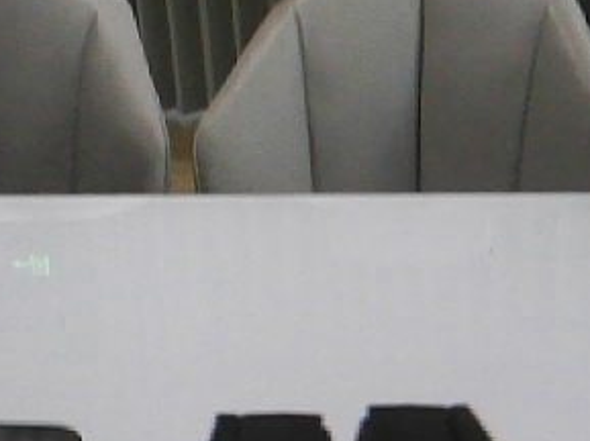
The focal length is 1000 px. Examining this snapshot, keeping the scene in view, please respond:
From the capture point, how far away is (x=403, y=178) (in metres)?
1.203

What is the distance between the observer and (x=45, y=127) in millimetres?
1231

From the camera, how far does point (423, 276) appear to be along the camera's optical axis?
2.387 feet

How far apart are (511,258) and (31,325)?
349 mm

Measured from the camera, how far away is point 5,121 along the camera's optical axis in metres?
1.258

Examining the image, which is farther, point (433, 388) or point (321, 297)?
point (321, 297)

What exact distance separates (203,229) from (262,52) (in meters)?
0.388

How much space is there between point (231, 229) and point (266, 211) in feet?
0.164

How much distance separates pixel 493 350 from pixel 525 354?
20 millimetres

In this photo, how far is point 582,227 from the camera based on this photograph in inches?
31.51

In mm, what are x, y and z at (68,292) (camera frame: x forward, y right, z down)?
(734, -164, 52)

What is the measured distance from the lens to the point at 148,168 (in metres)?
1.125

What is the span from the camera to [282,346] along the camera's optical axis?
64.0 cm

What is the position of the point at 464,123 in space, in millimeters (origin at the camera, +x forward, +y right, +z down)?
(1169, 198, -113)

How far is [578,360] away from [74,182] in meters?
0.764

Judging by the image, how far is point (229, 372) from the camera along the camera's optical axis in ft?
1.995

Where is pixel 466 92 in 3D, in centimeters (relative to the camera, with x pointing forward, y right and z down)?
(116.5, 20.0, -14.9)

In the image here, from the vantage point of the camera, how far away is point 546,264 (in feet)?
2.426

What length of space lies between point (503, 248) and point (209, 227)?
0.245 m
